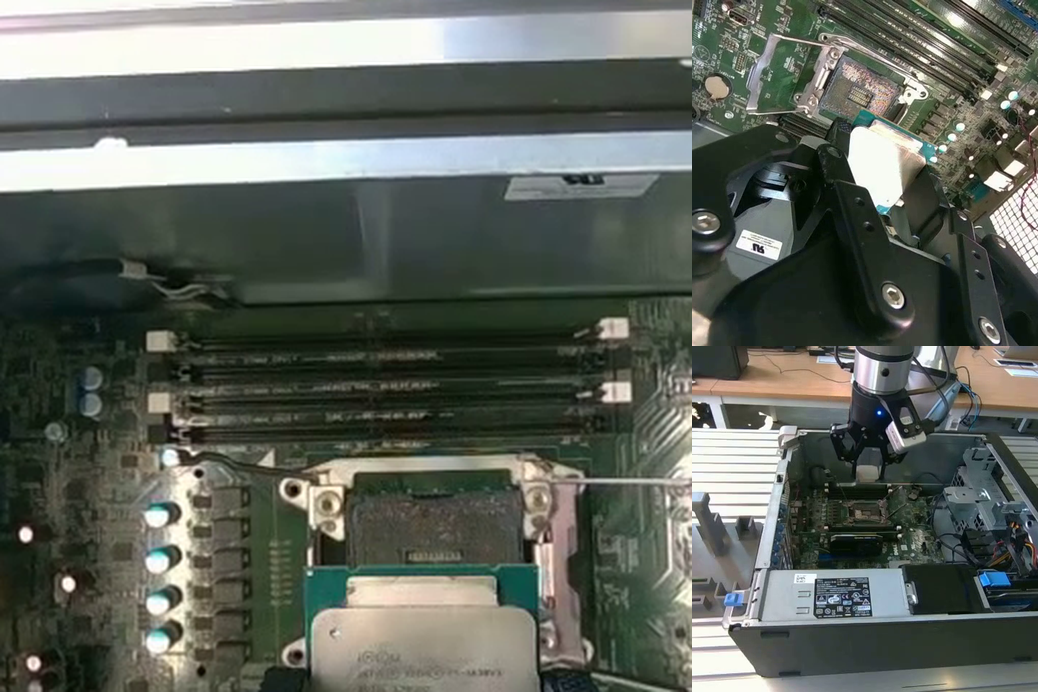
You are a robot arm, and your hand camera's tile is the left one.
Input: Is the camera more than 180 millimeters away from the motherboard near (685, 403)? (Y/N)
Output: Y.
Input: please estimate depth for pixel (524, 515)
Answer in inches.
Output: ~10.4 inches.
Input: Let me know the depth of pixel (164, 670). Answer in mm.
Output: ~267 millimeters.
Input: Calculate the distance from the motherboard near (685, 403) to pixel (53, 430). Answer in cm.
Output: ~21.5 centimeters.
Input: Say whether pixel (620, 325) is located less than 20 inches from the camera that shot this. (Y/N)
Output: Y.
